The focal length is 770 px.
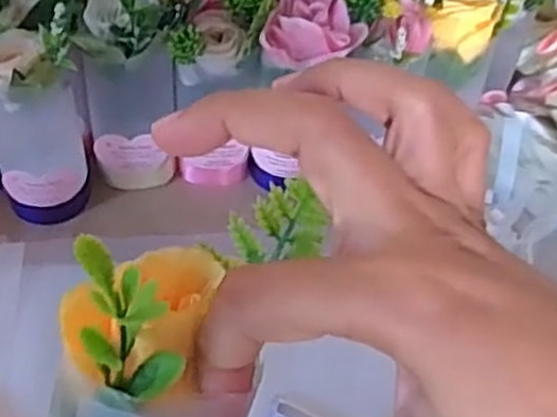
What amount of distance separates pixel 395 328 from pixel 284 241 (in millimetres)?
57

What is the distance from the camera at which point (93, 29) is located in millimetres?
431

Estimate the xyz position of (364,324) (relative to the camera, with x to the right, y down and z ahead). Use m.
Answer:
(0.020, 0.026, 0.180)

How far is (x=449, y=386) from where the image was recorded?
0.590 ft

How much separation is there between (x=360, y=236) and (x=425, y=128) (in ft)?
0.117

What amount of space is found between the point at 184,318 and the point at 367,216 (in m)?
0.054

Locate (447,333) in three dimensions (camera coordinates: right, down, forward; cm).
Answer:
(3.9, 2.8, 17.9)

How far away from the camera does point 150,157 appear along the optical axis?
0.502 meters

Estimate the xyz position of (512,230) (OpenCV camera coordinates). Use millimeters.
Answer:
(151, 13, 495)

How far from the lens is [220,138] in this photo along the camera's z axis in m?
0.201

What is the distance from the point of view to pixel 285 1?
445 millimetres

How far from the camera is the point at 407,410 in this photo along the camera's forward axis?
192mm

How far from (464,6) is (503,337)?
326 mm

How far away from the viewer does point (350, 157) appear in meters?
0.192

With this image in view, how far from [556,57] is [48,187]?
347 mm

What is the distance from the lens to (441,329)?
0.179 metres

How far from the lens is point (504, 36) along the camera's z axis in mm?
514
